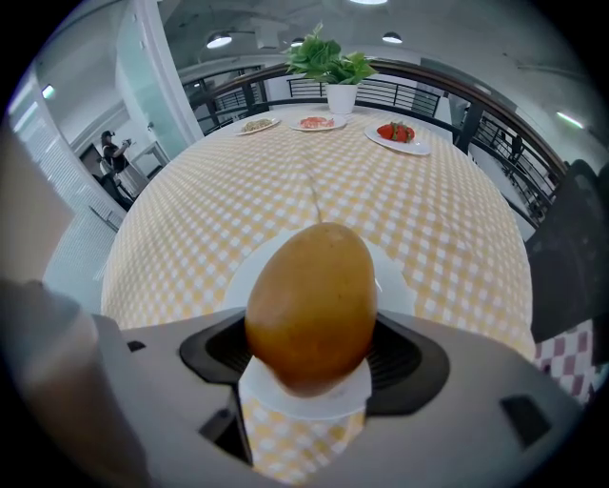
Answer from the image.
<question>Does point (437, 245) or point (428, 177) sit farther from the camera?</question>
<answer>point (428, 177)</answer>
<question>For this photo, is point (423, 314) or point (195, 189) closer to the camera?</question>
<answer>point (423, 314)</answer>
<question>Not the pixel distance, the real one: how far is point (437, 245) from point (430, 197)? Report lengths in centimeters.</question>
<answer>8.1</answer>
